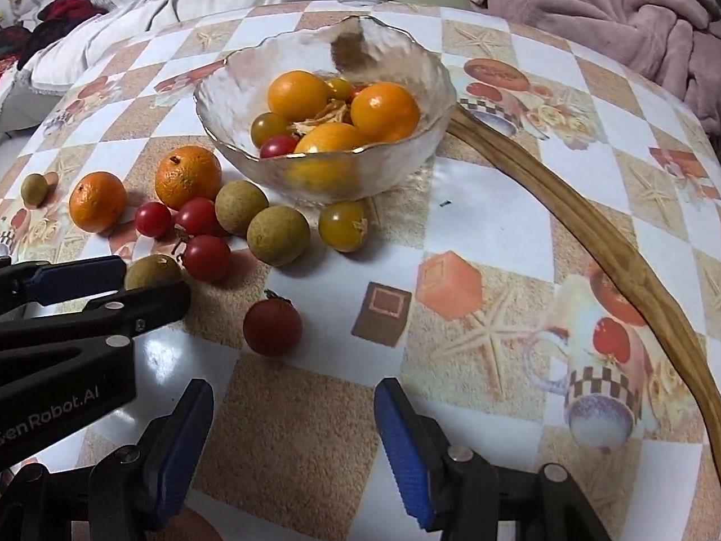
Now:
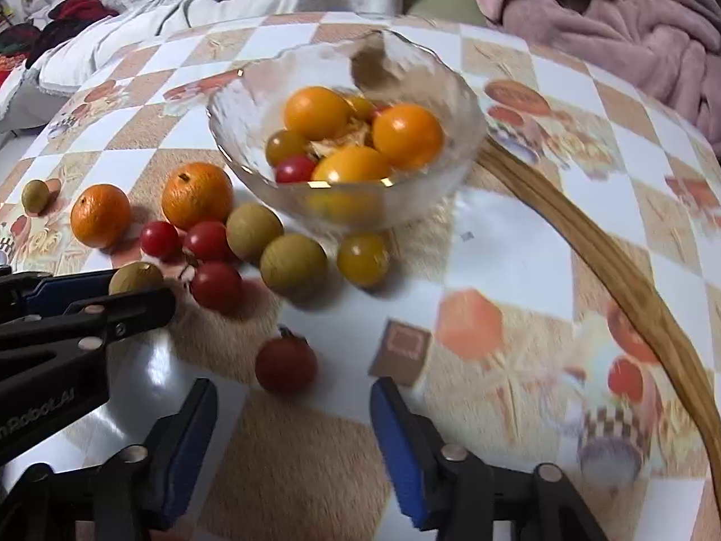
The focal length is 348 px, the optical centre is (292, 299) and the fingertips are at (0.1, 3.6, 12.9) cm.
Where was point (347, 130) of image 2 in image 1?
[327, 109]
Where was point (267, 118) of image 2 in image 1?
[253, 102]
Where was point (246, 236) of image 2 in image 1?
[234, 210]
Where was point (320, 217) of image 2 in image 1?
[301, 188]
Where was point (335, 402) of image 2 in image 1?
[320, 361]
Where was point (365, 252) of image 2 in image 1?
[344, 218]
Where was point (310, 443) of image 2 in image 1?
[298, 401]
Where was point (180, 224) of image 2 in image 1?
[172, 203]
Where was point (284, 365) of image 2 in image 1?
[270, 327]
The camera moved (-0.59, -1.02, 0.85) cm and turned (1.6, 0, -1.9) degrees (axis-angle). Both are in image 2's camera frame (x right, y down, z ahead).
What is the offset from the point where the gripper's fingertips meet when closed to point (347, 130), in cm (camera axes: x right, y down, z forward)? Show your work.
In image 1: (327, 109)
Lens distortion: too large to triangulate
Depth ≈ 15.6 cm
Right of the camera ≈ 2.7 cm
Down from the camera ≈ -8.4 cm
Offset = (right, down, depth) − fingertips = (2.7, -8.4, 15.6) − (0.1, 3.6, 12.9) = (2.6, -12.0, 2.7) cm
Between the fingers? no
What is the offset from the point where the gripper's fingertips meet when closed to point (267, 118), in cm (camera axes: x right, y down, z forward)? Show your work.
In image 1: (253, 102)
Lens distortion: too large to triangulate
Depth ≈ 18.0 cm
Right of the camera ≈ -1.4 cm
Down from the camera ≈ -10.4 cm
Offset = (right, down, depth) − fingertips = (-1.4, -10.4, 18.0) − (0.1, 3.6, 12.9) = (-1.5, -14.0, 5.1) cm
Between the fingers? no
